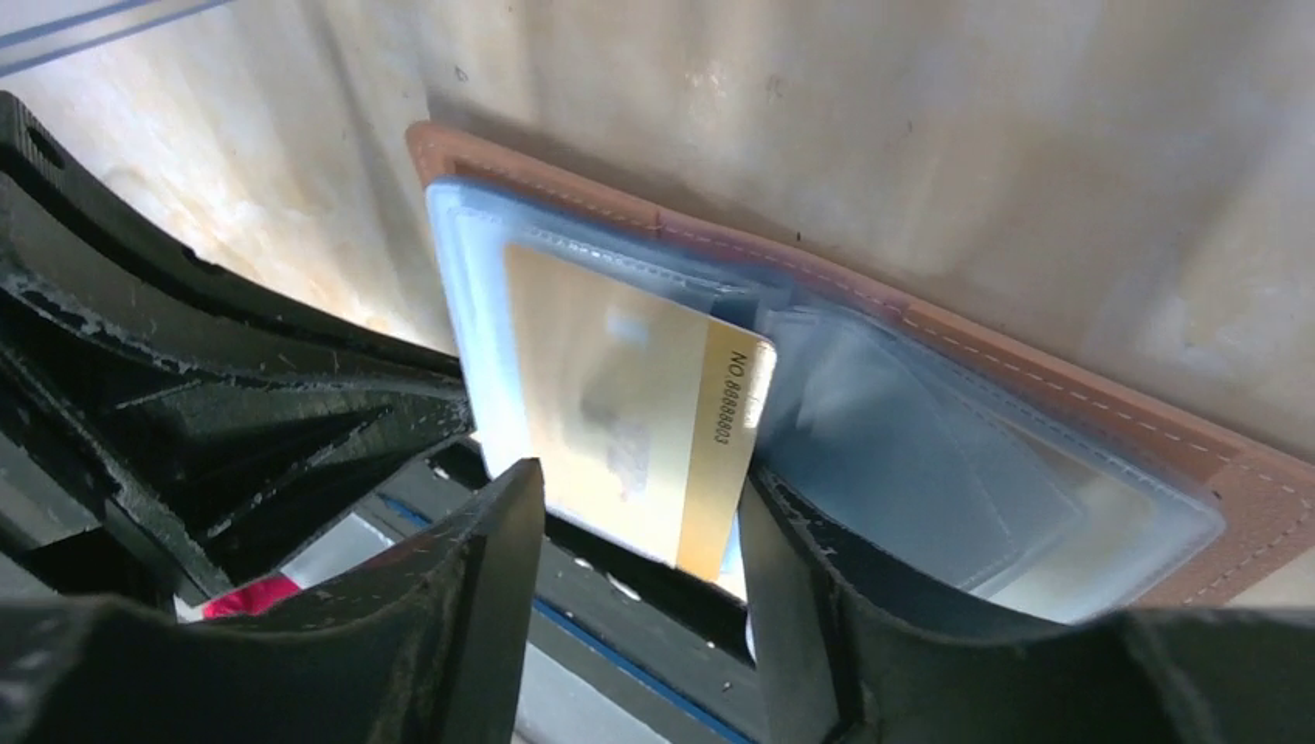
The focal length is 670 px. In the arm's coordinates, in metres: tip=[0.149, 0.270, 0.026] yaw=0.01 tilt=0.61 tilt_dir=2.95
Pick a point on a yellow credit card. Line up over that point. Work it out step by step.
Yellow credit card: at (645, 375)
Spot straight below the gripper: (654, 453)
Gap right in the picture ~ -0.003 m
Gap up in the picture ~ 0.023 m
Picture right, in the arm's axes = (cos(yaw), sin(yaw)) = (cos(0.01), sin(0.01)) = (1.000, 0.010)
Picture up, in the arm's axes = (-sin(yaw), cos(yaw)) = (-0.010, 1.000)
Move = gap right * picture right + gap up * picture up = -0.003 * (1.000, 0.010) + 0.023 * (-0.010, 1.000) = (-0.003, 0.023) m
New position = tip + move = (0.149, 0.270) + (-0.003, 0.023) = (0.146, 0.293) m
Distance to move = sqrt((-0.003)**2 + 0.023**2) = 0.023 m
Lined up to begin with (within 0.02 m)? 0.023 >= 0.02, so no
